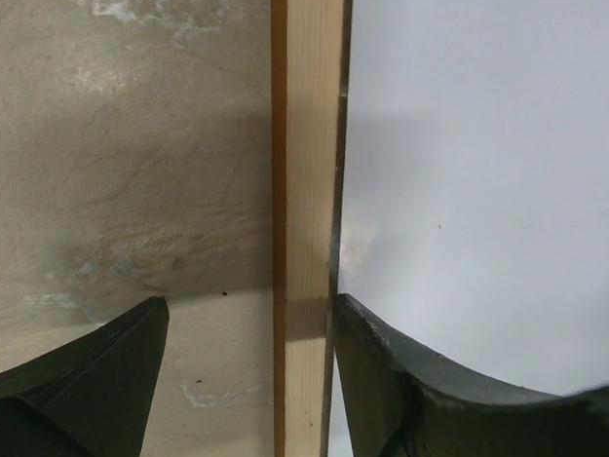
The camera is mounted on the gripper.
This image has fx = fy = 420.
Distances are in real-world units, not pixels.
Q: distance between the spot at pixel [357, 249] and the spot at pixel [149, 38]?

Around 9.9 centimetres.

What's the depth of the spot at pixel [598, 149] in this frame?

Around 17.3 centimetres.

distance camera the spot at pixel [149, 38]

Around 11.4 centimetres.

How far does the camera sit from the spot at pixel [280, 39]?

Around 11.8 centimetres.

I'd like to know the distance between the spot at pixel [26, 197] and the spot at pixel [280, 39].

Around 8.9 centimetres.

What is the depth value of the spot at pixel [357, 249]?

Around 15.9 centimetres.

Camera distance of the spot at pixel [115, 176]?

Around 12.6 centimetres.

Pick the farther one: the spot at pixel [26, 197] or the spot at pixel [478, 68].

The spot at pixel [478, 68].

